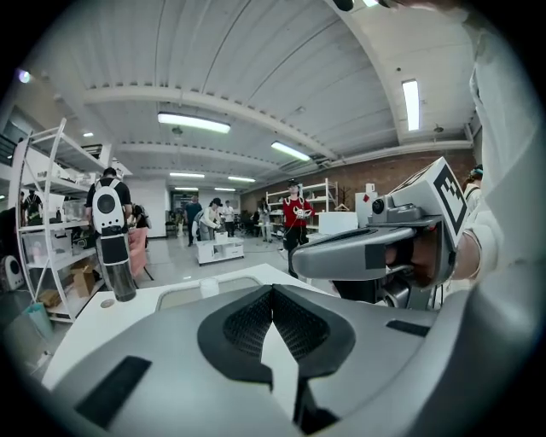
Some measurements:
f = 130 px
Question: Tell me the distance between the camera and the spot at (346, 107). Reply in plain English.
Answer: The photo places the spot at (346, 107) at a depth of 1.68 meters.

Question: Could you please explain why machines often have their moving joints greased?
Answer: Grease reduces friction and wear, so the parts move smoothly and last longer.

Question: is the camera less than 1.5 meters away from the spot at (224, 247)
Answer: no

Question: Give the depth of the point at (210, 288) relative to the camera. Reply in plain English.
Answer: The point at (210, 288) lies at roughly 0.30 meters from the camera.

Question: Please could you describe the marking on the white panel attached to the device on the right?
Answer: A black and white square-patterned marker

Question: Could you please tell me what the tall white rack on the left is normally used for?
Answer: It is normally used for storing and organising items on its shelves.

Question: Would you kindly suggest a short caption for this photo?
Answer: Grippers in a busy workshop

